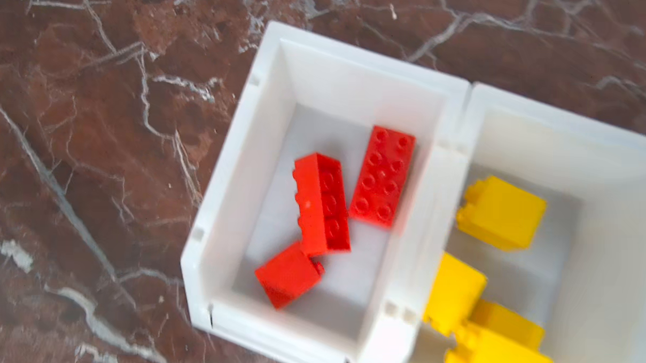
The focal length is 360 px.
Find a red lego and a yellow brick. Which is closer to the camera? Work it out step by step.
Red lego: pixel (389, 152), depth ≈ 25.4 cm
Yellow brick: pixel (460, 283), depth ≈ 22.8 cm
Compare the depths: 22.8 < 25.4
Closer: yellow brick
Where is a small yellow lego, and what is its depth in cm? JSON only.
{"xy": [499, 216], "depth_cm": 23.2}
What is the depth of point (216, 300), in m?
0.235
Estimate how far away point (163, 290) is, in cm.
28.0
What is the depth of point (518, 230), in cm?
22.9
